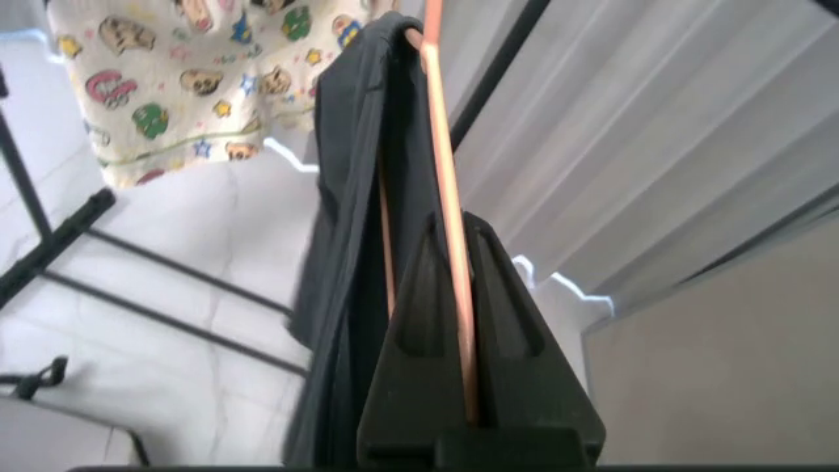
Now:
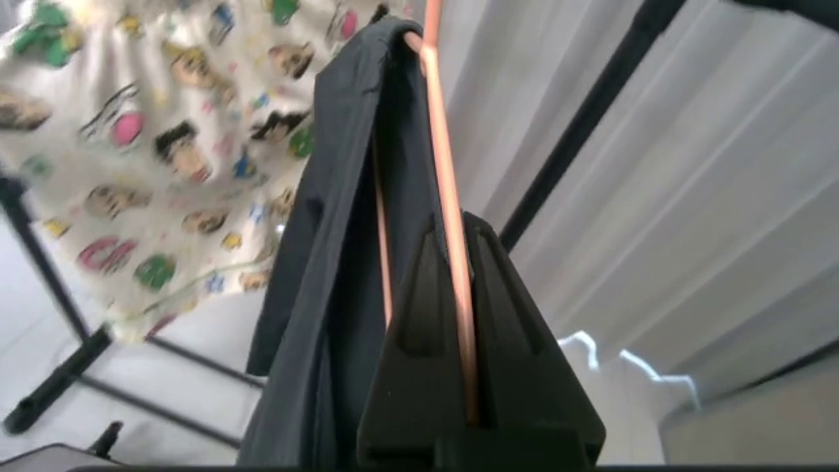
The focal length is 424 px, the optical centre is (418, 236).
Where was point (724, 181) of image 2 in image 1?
[649, 112]
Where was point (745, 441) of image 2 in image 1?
[648, 340]
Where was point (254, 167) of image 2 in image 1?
[250, 34]
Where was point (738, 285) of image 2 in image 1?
[654, 209]
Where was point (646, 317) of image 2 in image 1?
[578, 240]
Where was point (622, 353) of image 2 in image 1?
[553, 275]
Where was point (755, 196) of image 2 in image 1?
[673, 126]
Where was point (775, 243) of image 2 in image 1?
[685, 171]
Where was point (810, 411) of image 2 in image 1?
[698, 311]
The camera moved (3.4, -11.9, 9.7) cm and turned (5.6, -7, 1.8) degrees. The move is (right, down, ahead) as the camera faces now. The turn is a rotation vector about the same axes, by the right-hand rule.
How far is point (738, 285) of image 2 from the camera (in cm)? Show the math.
Match in image 1: (654, 209)
Lens distortion: small
With the camera's turn undone = (654, 209) rotated by (-5.6, 7, -1.8) degrees = (726, 241)
Disparity in y = 241 - 285 = -44 px
Pixels from centre = 241 - 236 = 5 px
Depth = (focal length × move down - pixels from centre × move ahead) / disparity = (424 × (-11.9) - 5 × 9.7) / (-44) = (-5045.6 - 48.5) / (-44) = -5094.1 / (-44) = 115.8 cm
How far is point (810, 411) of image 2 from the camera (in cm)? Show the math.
Match in image 1: (698, 311)
Lens distortion: too large to triangulate
Depth ≈ 103.4 cm
